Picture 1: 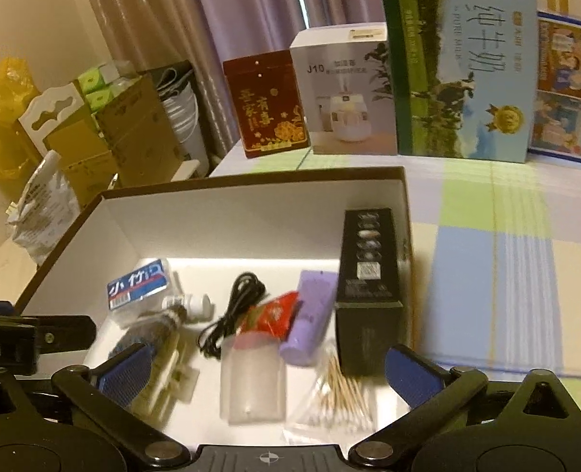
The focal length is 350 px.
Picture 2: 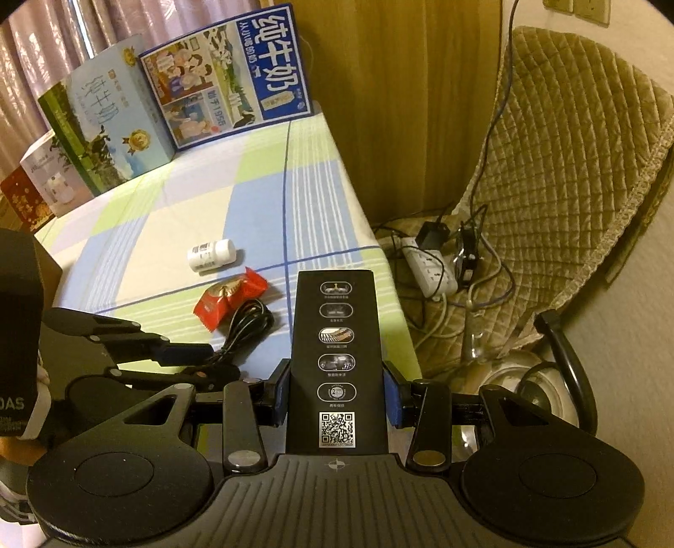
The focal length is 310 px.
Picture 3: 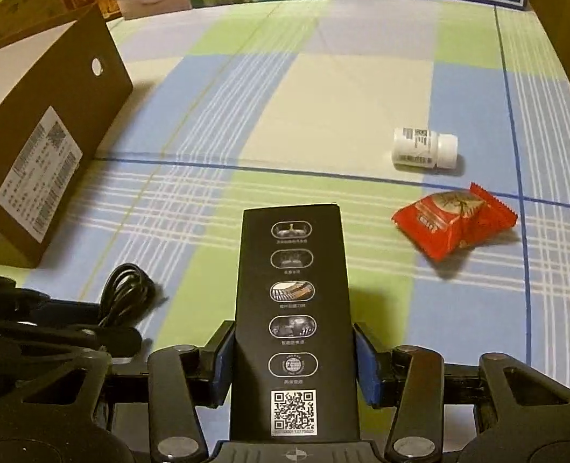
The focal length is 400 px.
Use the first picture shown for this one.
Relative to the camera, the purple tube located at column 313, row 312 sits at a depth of 31.9 centimeters.
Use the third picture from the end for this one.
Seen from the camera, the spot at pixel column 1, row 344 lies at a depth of 10.4 centimeters.
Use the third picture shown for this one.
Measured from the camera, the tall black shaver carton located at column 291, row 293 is 13.8 centimeters away.
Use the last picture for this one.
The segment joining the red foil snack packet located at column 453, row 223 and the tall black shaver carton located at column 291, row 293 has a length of 13.1 centimeters.
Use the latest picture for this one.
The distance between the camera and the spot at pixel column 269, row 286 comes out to 14.1 centimeters.
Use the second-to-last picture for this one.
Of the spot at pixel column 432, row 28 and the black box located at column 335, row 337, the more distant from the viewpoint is the spot at pixel column 432, row 28.
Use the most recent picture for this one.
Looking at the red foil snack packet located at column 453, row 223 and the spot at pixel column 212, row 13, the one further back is the spot at pixel column 212, row 13.
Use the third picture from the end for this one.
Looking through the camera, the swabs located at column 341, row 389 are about 26.3 centimeters away.
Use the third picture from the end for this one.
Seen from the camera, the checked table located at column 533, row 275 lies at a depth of 31.6 centimeters.
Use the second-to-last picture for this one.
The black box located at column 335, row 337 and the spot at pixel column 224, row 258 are 20.6 centimeters apart.
